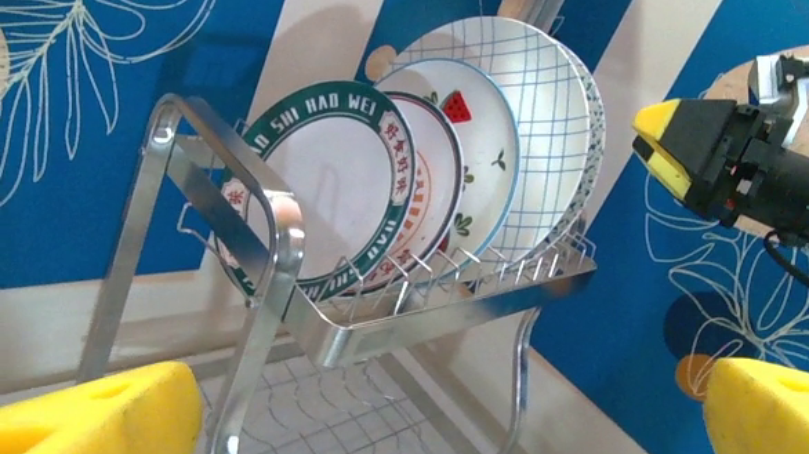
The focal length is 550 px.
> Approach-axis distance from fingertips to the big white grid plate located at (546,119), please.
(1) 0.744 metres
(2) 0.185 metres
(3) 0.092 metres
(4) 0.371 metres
(4) 0.371 metres
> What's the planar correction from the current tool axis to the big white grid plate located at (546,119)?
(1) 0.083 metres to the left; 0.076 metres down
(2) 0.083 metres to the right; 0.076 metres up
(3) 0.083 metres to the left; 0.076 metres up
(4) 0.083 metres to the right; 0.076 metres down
(4) 0.083 metres to the right; 0.076 metres down
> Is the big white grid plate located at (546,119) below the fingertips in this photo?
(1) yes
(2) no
(2) no
